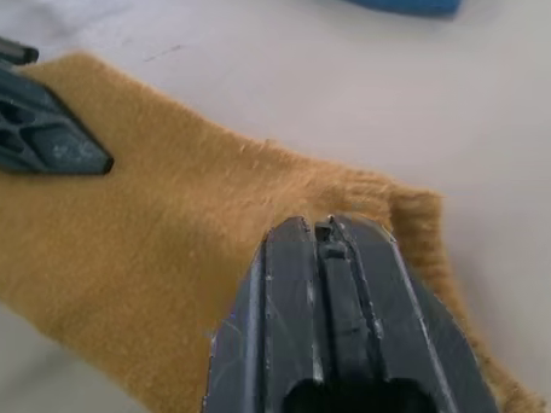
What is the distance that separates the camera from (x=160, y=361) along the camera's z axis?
10.6cm

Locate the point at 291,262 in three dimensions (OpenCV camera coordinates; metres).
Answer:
(0.002, 0.008, 0.072)

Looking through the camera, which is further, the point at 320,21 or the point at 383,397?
the point at 320,21

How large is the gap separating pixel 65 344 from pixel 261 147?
72 mm

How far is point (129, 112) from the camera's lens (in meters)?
0.14

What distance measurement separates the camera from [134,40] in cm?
21.3

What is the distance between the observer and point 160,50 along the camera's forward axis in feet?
0.68

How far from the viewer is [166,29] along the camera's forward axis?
216 millimetres

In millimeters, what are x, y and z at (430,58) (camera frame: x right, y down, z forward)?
(63, -60, 192)

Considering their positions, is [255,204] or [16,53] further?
[16,53]

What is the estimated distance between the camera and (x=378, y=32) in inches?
8.02

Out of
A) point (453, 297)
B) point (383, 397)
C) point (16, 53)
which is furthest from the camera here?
point (16, 53)

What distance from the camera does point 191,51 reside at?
0.20 metres

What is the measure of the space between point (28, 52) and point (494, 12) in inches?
7.81

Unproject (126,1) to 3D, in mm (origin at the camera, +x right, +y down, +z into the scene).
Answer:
(-75, -103, 232)

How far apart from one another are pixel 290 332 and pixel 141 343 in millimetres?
59

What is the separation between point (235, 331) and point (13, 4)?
9.79 inches

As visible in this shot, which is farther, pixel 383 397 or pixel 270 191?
pixel 270 191

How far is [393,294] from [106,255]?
0.08 m

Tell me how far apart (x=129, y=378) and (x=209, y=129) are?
2.72 inches

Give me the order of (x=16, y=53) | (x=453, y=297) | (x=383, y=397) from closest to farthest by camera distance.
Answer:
(x=383, y=397)
(x=453, y=297)
(x=16, y=53)

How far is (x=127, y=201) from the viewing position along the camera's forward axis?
0.429 ft

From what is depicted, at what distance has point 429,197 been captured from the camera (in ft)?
0.40
